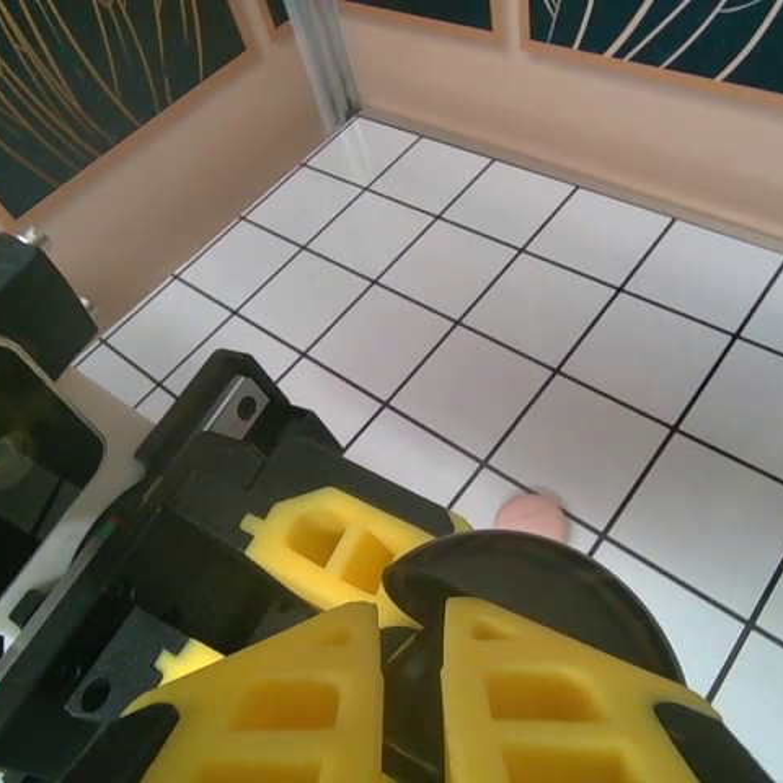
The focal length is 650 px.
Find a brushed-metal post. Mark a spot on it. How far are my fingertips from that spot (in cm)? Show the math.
Where the fingertips would meet: at (411, 636), depth ≈ 9.3 cm
Brushed-metal post: at (317, 57), depth ≈ 76.1 cm
Ahead = object depth − fingertip depth = 76.1 − 9.3 = 66.8 cm
Right of the fingertips ≈ -9.7 cm
Down from the fingertips ≈ -43.9 cm
Distance = √(ahead² + right² + down²) = √(66.8² + (-9.7)² + (-43.9)²) = 80.5 cm
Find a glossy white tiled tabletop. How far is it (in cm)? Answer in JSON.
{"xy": [659, 327], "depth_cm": 52.1}
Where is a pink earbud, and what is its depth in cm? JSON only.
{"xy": [534, 514], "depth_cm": 43.6}
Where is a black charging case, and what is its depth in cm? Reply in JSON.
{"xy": [529, 581], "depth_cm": 9.3}
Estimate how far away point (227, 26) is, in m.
0.67
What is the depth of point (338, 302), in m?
0.61
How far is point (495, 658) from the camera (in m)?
0.07
